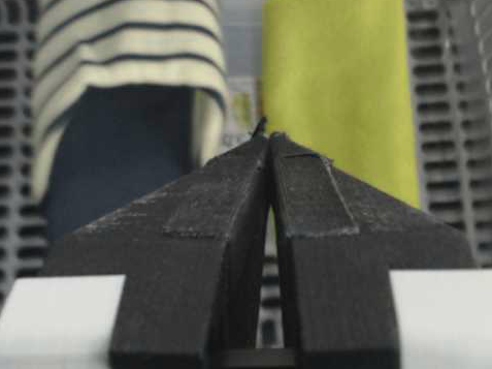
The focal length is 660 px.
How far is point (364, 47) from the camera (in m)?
0.35
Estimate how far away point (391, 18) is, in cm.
35.6
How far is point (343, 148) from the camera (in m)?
0.34
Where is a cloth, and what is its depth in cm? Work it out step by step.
Pixel: (336, 84)
Opposite edges: (260, 106), (412, 93)
Span in the image = sqrt((412 - 260)^2 + (106 - 93)^2) = 153 px
Real span: about 8.2 cm
Depth = focal length * real span / span in the image = 660 * 8.2 / 153 = 35.4 cm
